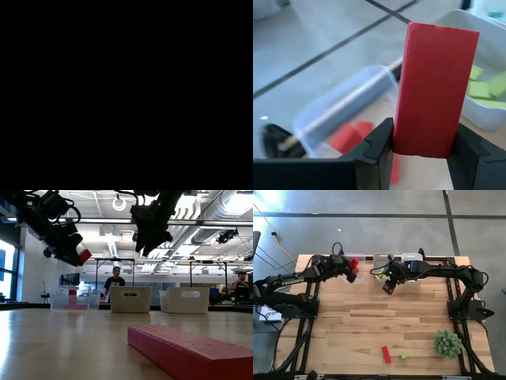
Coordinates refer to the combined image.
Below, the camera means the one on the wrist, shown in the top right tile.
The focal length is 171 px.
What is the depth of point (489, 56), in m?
0.33
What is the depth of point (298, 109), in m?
1.36
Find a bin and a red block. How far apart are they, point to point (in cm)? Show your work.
Bin: pixel (334, 113), depth ≈ 26.4 cm
Red block: pixel (435, 90), depth ≈ 7.5 cm
Difference across the image ≈ 12.4 cm
Depth difference = 26.4 − 7.5 = 18.9 cm
Straight-line distance = √(difference across the image² + depth difference²) = √(12.4² + 18.9²) = 22.6 cm
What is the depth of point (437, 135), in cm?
8.1
